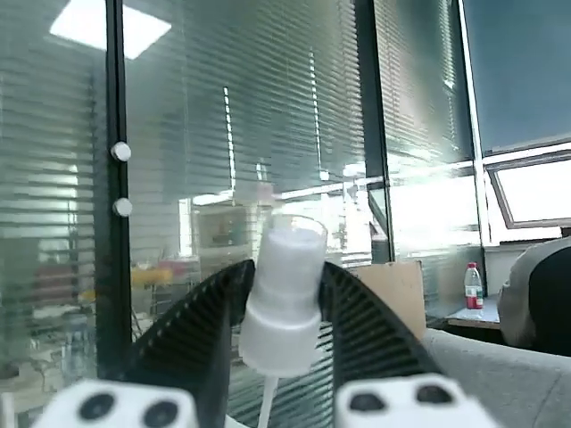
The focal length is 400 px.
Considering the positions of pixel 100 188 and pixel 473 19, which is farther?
pixel 473 19

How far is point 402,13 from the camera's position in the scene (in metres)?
1.58

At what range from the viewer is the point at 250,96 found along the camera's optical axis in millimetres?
941

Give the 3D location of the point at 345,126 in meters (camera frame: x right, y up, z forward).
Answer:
(0.162, 0.270, 1.227)

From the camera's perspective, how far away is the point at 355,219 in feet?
4.00

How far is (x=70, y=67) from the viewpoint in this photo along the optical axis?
655mm

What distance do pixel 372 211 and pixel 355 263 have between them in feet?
0.65

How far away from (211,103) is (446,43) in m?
1.48

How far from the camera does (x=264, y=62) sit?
0.99 meters

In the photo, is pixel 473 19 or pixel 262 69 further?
pixel 473 19

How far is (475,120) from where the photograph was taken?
2.11m

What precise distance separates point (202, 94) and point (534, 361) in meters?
0.74

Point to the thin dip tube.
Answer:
(268, 396)

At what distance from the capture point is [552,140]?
6.228 feet

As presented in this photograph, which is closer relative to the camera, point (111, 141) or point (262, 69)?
point (111, 141)

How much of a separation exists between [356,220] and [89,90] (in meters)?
0.80

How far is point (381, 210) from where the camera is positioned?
1.33 m

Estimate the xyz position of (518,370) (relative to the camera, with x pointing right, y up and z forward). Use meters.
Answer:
(0.289, -0.199, 0.515)
